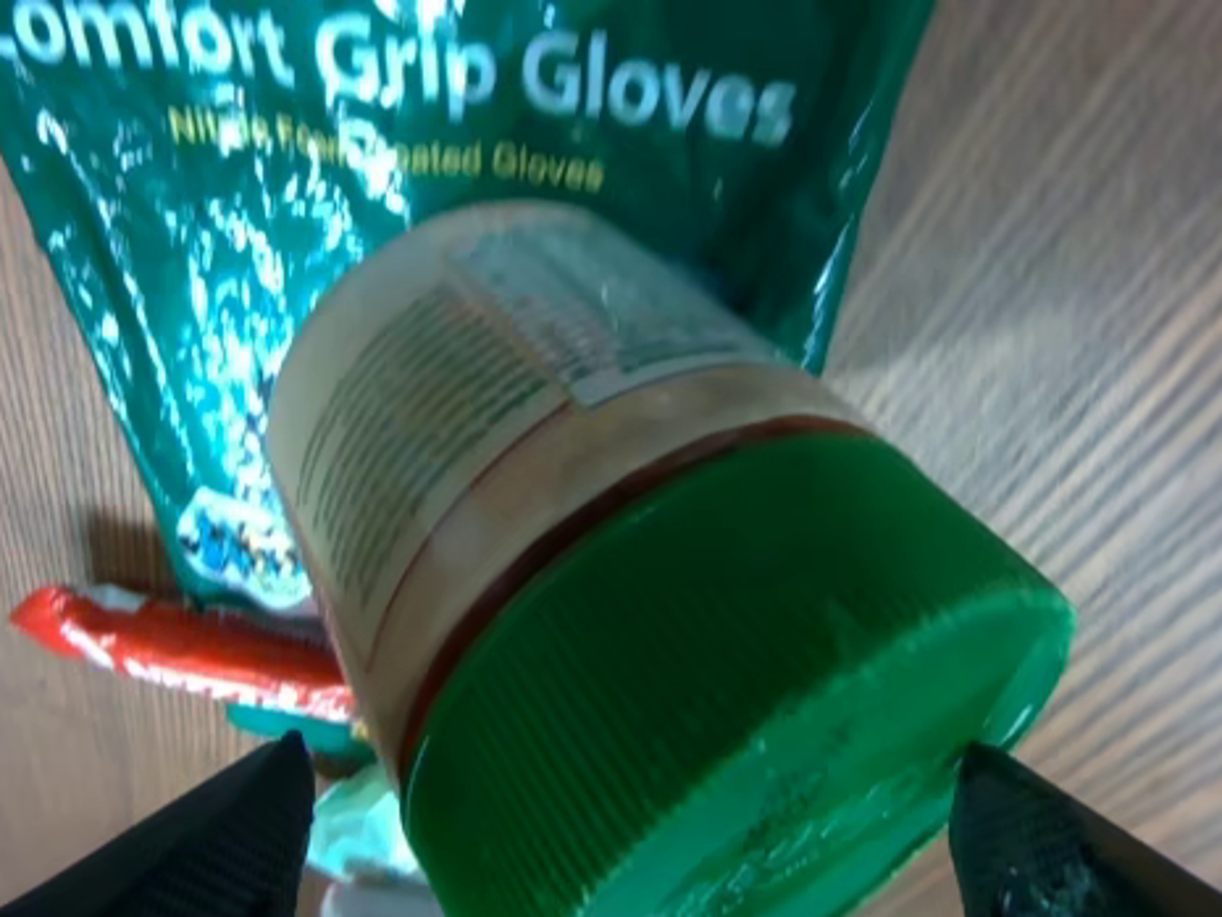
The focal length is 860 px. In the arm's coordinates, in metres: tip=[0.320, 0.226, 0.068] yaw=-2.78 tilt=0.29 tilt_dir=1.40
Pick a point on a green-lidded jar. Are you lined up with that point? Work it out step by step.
Green-lidded jar: at (687, 629)
Going straight down, the gripper lands at: (700, 382)
Error right in the picture ≈ 0.006 m
Error up in the picture ≈ 0.032 m, after correcting for the viewing angle (in raw pixels, the point is below the landing spot)
Picture right, in the arm's axes = (cos(yaw), sin(yaw)) = (cos(-2.78), sin(-2.78)) = (-0.935, -0.354)
Picture up, in the arm's axes = (-sin(yaw), cos(yaw)) = (0.354, -0.935)
Move = error right × picture right + error up × picture up = 0.006 × (-0.935, -0.354) + 0.032 × (0.354, -0.935) = (0.006, -0.032) m
Goal = tip + move = (0.320, 0.226) + (0.006, -0.032) = (0.326, 0.194) m
Distance to move = √(0.006² + (-0.032)²) = 0.033 m
Lined up (within 0.02 m)? 0.033 ≥ 0.02, so no
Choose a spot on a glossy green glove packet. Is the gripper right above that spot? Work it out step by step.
Glossy green glove packet: at (237, 135)
Going straight down, the gripper lands at: (700, 382)
Error right in the picture ≈ -0.071 m
Error up in the picture ≈ 0.045 m
Picture right, in the arm's axes = (cos(yaw), sin(yaw)) = (cos(-2.78), sin(-2.78)) = (-0.935, -0.354)
Picture up, in the arm's axes = (-sin(yaw), cos(yaw)) = (0.354, -0.935)
Move = error right × picture right + error up × picture up = -0.071 × (-0.935, -0.354) + 0.045 × (0.354, -0.935) = (0.082, -0.017) m
Goal = tip + move = (0.320, 0.226) + (0.082, -0.017) = (0.402, 0.209) m
Distance to move = √(0.082² + (-0.017)²) = 0.084 m
Lined up (within 0.02 m)? 0.084 ≥ 0.02, so no
